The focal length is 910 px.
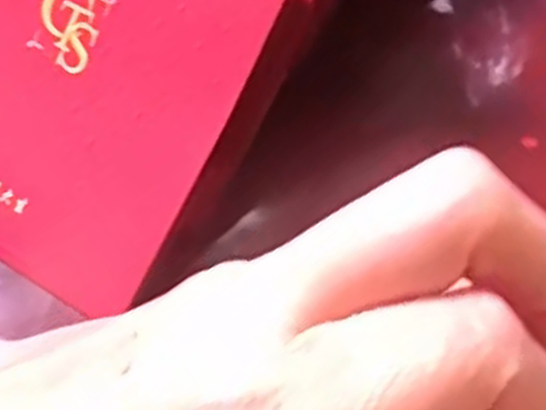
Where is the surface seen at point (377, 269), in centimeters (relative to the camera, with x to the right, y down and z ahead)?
(1.6, 1.0, 14.5)

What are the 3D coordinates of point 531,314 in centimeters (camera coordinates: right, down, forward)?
(4.1, 1.8, 15.8)

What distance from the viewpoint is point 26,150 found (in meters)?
0.328

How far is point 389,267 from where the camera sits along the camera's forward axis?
0.477 feet

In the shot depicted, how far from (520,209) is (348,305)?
31mm

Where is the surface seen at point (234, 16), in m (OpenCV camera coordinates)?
(-0.013, -0.064, 0.306)

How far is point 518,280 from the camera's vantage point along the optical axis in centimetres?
15.4

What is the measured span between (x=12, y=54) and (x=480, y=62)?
0.786 ft

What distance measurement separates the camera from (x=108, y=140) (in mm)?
323

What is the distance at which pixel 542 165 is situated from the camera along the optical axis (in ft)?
1.205

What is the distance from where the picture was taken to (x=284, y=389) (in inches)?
5.41

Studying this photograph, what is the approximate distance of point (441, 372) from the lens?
14.1cm

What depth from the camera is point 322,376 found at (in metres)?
0.140

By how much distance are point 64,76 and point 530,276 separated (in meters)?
0.218

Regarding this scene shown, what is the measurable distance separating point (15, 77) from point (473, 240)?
22.8 cm

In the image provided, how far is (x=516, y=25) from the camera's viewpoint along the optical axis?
0.454 m
